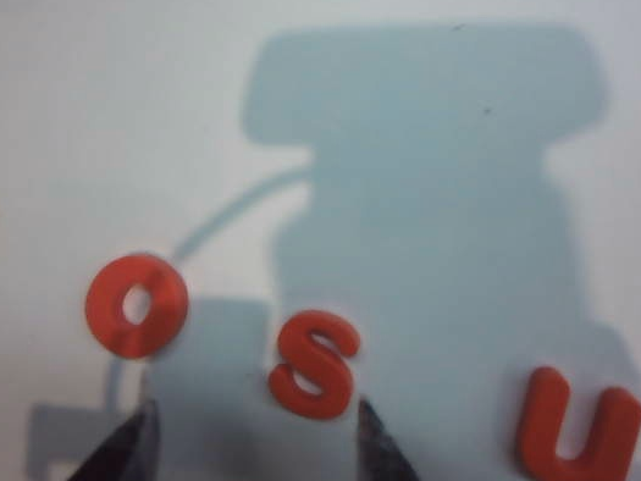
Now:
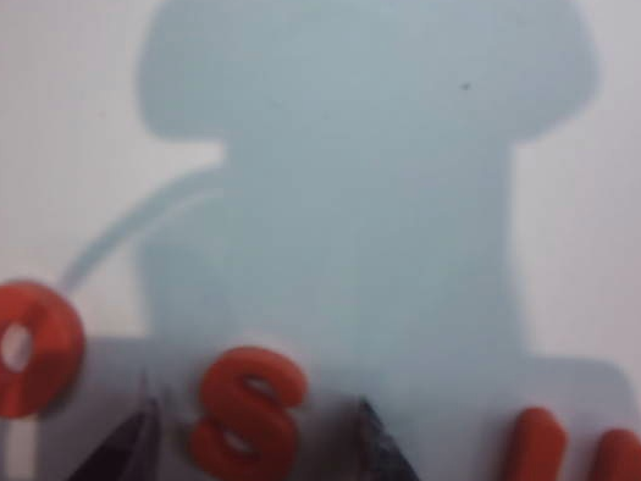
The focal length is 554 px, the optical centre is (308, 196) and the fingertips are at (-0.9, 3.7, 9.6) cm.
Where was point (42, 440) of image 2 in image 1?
[149, 378]
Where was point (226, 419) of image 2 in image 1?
[298, 365]
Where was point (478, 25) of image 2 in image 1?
[498, 61]
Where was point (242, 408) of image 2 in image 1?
[310, 356]
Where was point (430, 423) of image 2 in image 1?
[459, 376]
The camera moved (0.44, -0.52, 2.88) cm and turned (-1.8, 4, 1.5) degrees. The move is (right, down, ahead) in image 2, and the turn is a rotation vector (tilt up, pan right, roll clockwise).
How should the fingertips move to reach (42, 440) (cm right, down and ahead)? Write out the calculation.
In image 1: (149, 378)
Lens distortion: small
Without the rotation = (149, 378) rotated by (1.8, -4, -1.5) degrees = (113, 367)
Disparity in y = 367 - 440 = -73 px
Pixels from centre = 367 - 196 = 171 px
Depth = (focal length × move down - pixels from centre × move ahead) / disparity = (554 × (-0.52) - 171 × 2.88) / (-73) = (-288.08 - 492.48) / (-73) = -780.56 / (-73) = 10.7 cm
Right of the camera = (x - centre x) × depth / focal length = (42 - 308) × 10.7 / 554 = -5.1 cm
Down from the camera = (y - centre y) × depth / focal length = (440 - 196) × 10.7 / 554 = 4.7 cm
From the fingertips = (right, down, depth) - fingertips = (-5.1, 4.7, 10.7) - (-0.9, 3.7, 9.6) = (-4.2, 1.0, 1.1) cm
Between the fingers? maybe
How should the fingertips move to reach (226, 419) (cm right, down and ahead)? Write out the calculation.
In image 1: (298, 365)
Lens distortion: small
Without the rotation = (298, 365) rotated by (1.8, -4, -1.5) degrees = (264, 347)
Disparity in y = 347 - 419 = -72 px
Pixels from centre = 347 - 196 = 151 px
Depth = (focal length × move down - pixels from centre × move ahead) / disparity = (554 × (-0.52) - 151 × 2.88) / (-72) = (-288.08 - 434.88) / (-72) = -722.96 / (-72) = 10.0 cm
Right of the camera = (x - centre x) × depth / focal length = (226 - 308) × 10.0 / 554 = -1.5 cm
Down from the camera = (y - centre y) × depth / focal length = (419 - 196) × 10.0 / 554 = 4.0 cm
From the fingertips = (right, down, depth) - fingertips = (-1.5, 4.0, 10.0) - (-0.9, 3.7, 9.6) = (-0.6, 0.3, 0.4) cm
Between the fingers? yes
